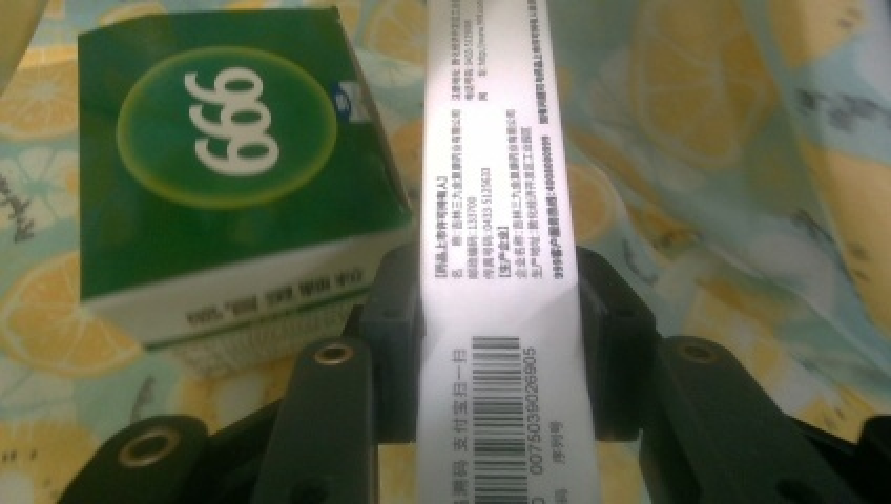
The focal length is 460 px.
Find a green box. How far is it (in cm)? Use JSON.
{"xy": [246, 215], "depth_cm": 11.0}
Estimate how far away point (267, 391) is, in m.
0.158
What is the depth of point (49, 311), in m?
0.159
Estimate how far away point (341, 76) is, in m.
0.133
